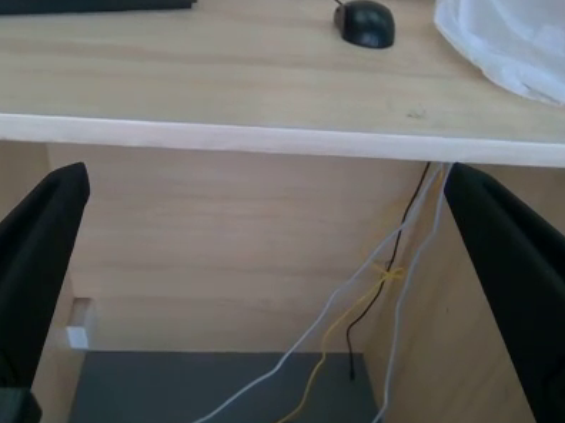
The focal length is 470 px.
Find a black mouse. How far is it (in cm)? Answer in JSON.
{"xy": [365, 24], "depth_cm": 43.8}
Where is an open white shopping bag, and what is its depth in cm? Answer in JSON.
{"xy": [552, 24], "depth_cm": 35.4}
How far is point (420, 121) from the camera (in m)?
0.32
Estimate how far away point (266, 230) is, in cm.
97.7
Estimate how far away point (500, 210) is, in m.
0.11
